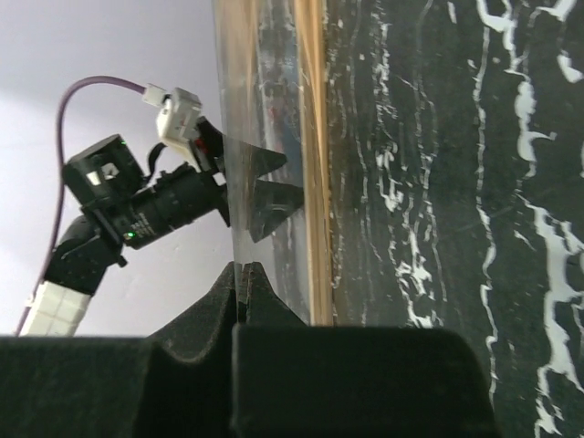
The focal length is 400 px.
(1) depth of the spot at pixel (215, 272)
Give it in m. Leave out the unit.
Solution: 0.879
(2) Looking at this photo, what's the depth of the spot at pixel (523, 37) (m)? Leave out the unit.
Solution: 0.148
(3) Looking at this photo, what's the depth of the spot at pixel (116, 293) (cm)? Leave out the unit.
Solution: 84.4
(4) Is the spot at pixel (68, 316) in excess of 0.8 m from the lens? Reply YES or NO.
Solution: NO.
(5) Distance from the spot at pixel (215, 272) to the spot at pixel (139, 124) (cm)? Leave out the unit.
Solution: 35.6
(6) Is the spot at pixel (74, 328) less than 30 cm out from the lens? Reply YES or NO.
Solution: NO.
